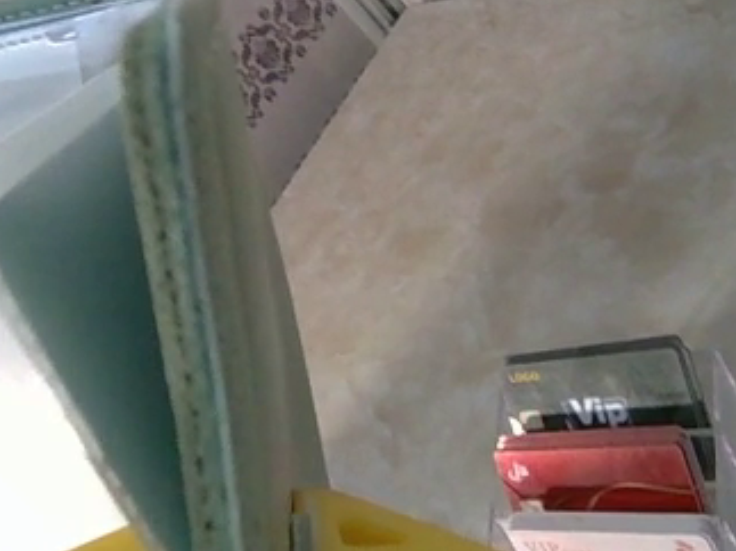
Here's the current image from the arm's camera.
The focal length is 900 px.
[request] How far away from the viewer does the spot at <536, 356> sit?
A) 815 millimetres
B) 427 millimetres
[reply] B
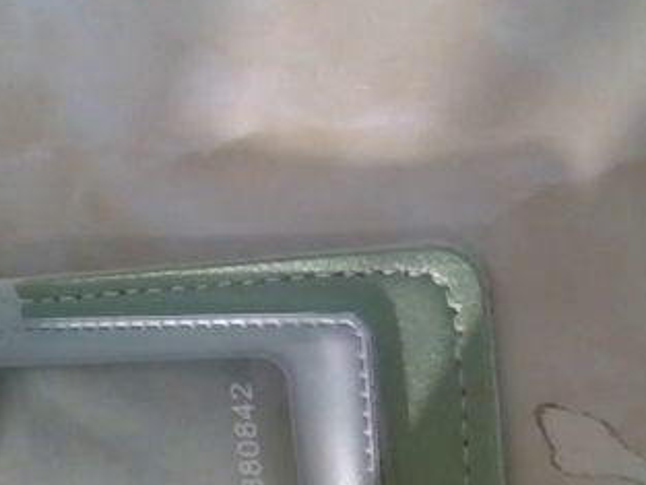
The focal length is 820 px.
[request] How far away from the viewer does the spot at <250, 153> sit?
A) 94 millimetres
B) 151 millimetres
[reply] A
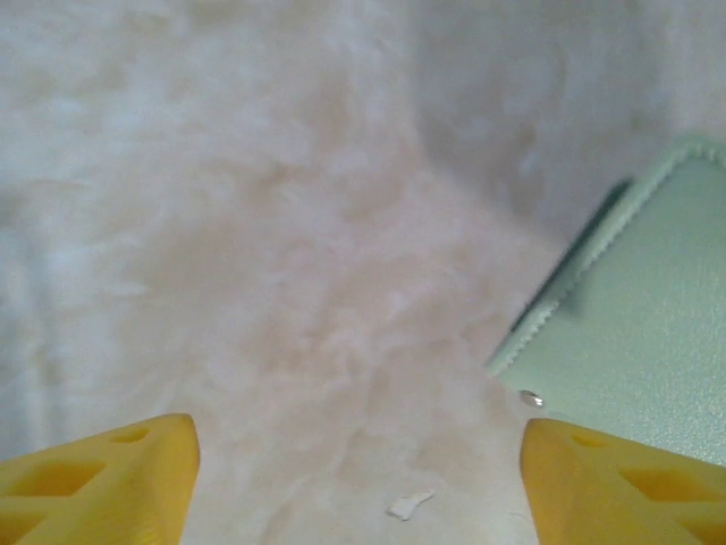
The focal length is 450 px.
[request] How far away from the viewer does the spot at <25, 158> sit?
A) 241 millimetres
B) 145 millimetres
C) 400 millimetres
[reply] A
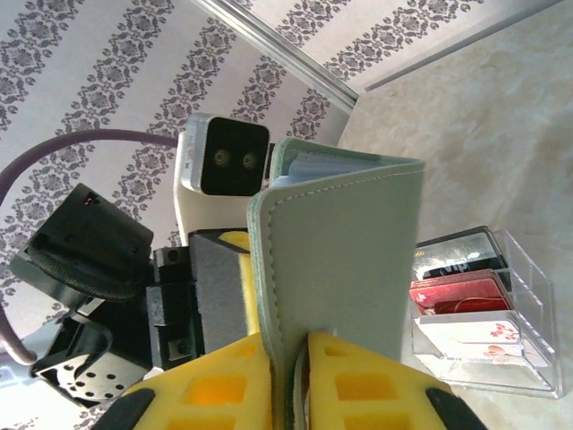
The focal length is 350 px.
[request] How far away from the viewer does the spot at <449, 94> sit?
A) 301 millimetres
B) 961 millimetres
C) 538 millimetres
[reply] C
